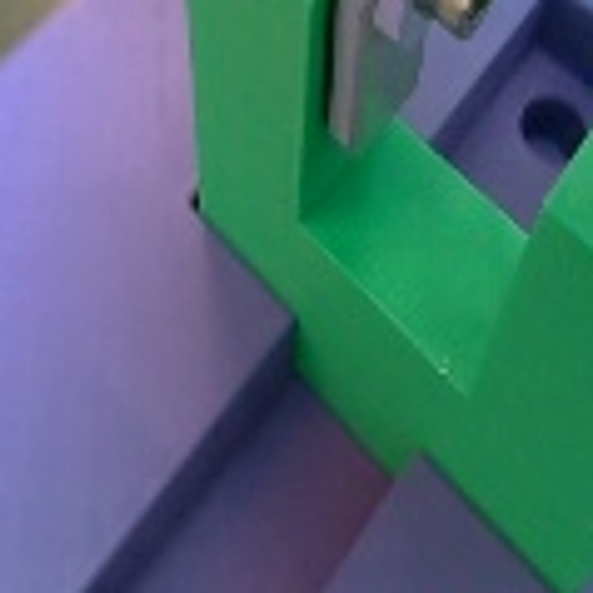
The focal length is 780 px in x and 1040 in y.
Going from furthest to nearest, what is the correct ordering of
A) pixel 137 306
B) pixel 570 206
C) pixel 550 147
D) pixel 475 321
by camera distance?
pixel 550 147 → pixel 137 306 → pixel 475 321 → pixel 570 206

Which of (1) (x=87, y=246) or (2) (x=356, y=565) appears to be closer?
(2) (x=356, y=565)

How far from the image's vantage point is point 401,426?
16.8 cm

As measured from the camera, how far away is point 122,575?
16.5 centimetres

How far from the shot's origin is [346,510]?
0.180m

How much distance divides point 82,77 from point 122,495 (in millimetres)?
87

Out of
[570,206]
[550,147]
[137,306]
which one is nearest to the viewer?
[570,206]

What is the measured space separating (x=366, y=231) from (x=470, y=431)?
0.114 ft

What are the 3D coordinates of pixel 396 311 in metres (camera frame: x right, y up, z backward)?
(0.019, -0.002, -0.150)

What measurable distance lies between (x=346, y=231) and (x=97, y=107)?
78mm

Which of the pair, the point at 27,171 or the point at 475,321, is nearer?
the point at 475,321

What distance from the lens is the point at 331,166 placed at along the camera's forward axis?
0.509 ft

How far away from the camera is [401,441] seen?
0.172 metres

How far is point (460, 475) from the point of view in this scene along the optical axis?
161mm

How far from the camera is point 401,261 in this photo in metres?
0.155

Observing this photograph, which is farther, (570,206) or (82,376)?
(82,376)

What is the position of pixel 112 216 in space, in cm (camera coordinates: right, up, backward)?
(-4.4, 1.4, -18.4)

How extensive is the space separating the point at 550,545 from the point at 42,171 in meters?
0.130

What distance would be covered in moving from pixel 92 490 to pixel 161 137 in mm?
69

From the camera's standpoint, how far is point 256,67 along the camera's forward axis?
0.138 metres

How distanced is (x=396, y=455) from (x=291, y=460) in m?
0.024

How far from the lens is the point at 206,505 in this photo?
179 mm

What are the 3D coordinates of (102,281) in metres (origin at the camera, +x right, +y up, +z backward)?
(-0.045, 0.003, -0.177)
